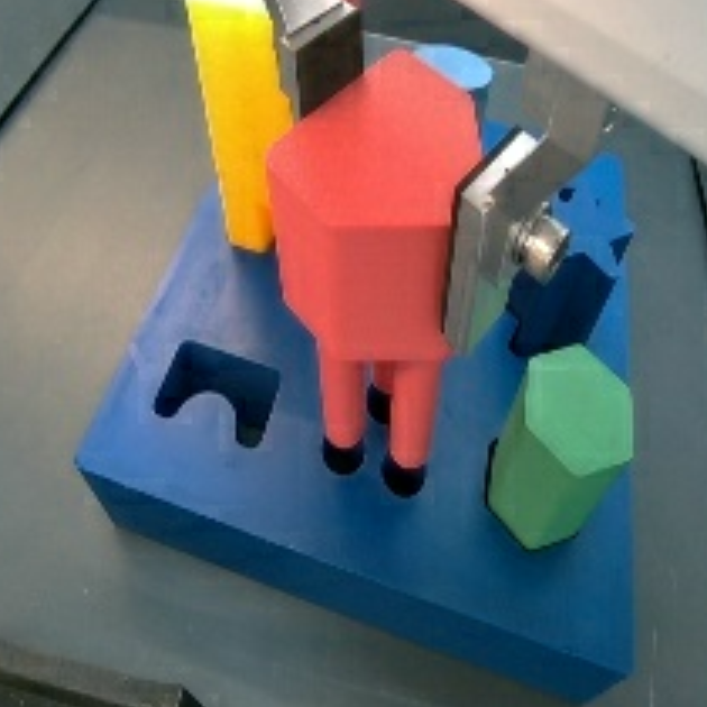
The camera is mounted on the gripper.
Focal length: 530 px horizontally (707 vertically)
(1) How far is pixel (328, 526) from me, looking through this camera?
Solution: Approximately 0.211 m.
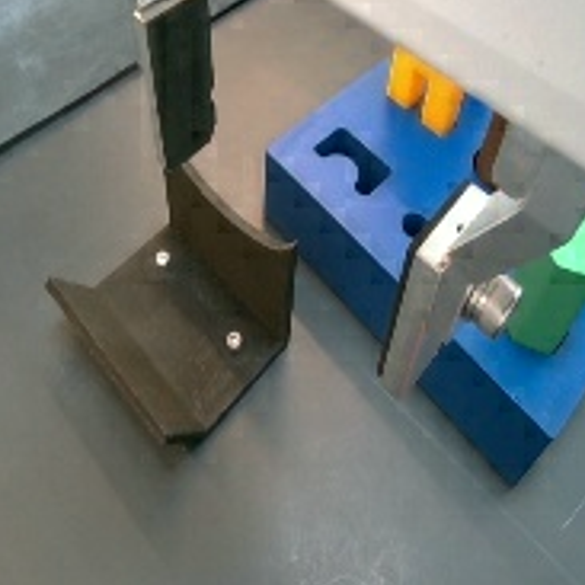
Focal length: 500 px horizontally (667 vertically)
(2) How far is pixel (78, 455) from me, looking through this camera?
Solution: Approximately 0.292 m.
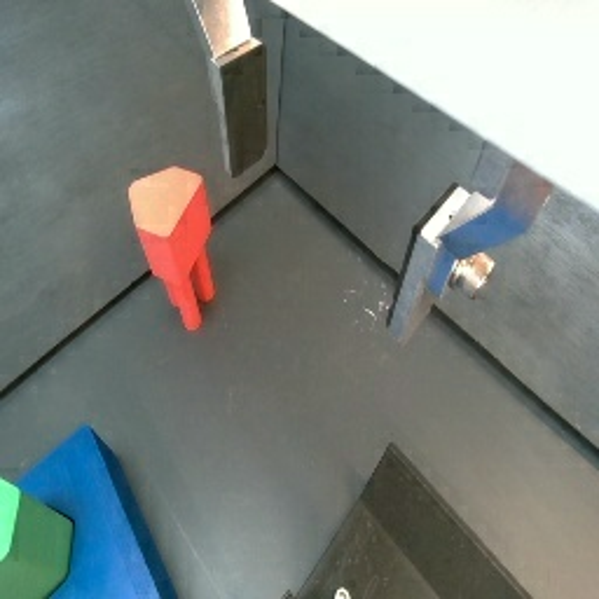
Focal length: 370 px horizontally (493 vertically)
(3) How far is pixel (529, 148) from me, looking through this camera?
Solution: Approximately 0.064 m.
